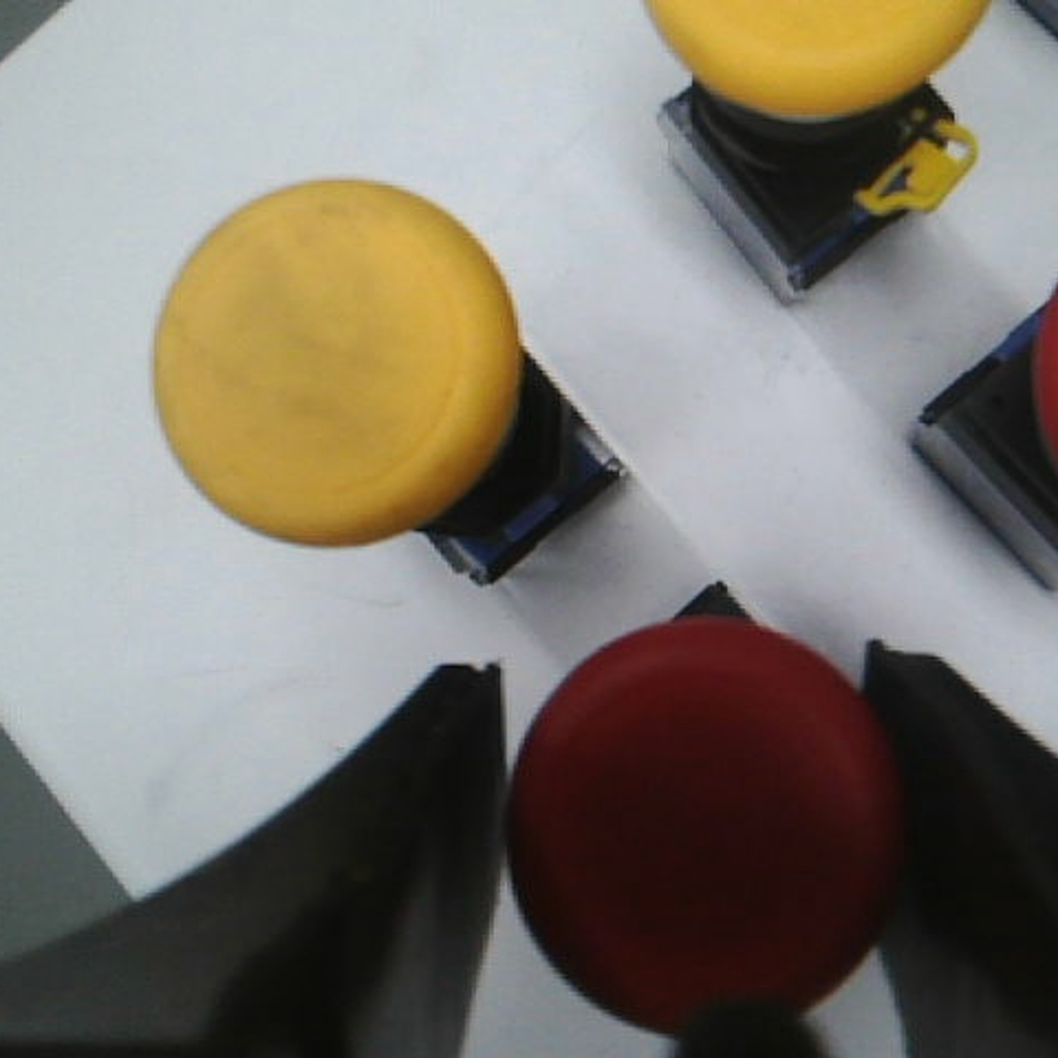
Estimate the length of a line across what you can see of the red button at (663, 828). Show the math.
True size: about 3.7 cm
Opposite edges: (510, 858), (895, 784)
Apparent size = sqrt((895 - 510)^2 + (858 - 784)^2) = 392 px
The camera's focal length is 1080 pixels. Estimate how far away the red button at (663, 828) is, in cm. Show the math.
Distance from the camera = focal length * true size / apparent size = 1080 * 3.7 / 392 = 10.2 cm
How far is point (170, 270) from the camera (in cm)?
19.2
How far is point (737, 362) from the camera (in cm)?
18.2
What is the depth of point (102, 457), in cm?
18.9
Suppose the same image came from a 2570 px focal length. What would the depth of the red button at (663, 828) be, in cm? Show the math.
Distance from the camera = focal length * true size / apparent size = 2570 * 3.7 / 392 = 24.3 cm
